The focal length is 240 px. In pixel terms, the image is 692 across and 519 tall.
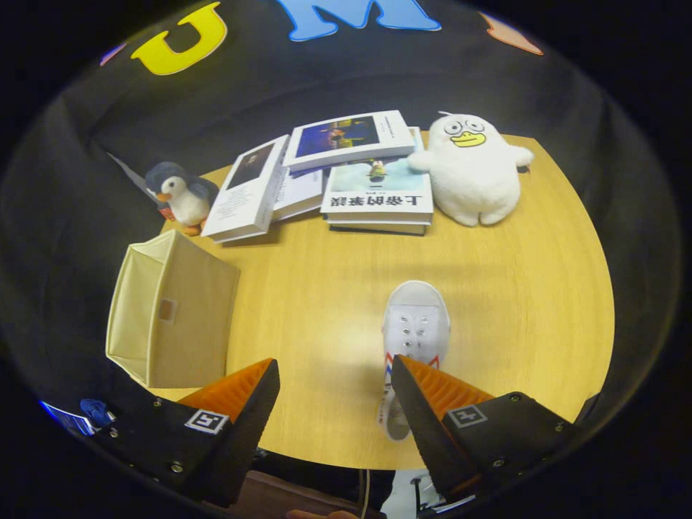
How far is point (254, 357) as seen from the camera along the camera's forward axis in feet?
1.16

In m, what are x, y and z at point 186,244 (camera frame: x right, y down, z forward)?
(-0.246, -0.030, 0.307)

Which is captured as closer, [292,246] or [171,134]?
[292,246]

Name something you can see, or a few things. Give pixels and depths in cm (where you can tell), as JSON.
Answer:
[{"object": "white lace-up canvas shoe", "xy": [415, 328]}, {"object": "round light-wood worktop", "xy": [514, 303], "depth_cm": 28.7}, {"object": "small penguin plush", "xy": [182, 193], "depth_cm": 43.1}, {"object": "cream fabric storage box", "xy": [171, 317], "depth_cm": 26.1}, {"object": "white duck plush", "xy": [474, 169], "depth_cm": 27.1}]

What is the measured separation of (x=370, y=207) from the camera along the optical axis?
1.092 feet

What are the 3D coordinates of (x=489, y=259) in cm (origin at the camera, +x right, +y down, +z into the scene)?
(22.5, -0.3, 32.4)

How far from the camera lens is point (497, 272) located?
0.31m

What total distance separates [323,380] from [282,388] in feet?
0.24

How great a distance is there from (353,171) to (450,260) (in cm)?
23.1

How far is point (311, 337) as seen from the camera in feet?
1.14

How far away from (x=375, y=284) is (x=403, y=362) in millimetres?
224

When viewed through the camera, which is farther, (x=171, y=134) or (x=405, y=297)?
(x=171, y=134)

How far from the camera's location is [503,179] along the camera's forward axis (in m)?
0.26

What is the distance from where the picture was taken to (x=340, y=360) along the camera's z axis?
1.057 feet

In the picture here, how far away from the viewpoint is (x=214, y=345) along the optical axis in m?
0.34

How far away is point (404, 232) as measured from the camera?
0.38 meters

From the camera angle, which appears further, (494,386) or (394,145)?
(394,145)

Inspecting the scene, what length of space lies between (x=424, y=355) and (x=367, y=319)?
0.11 m
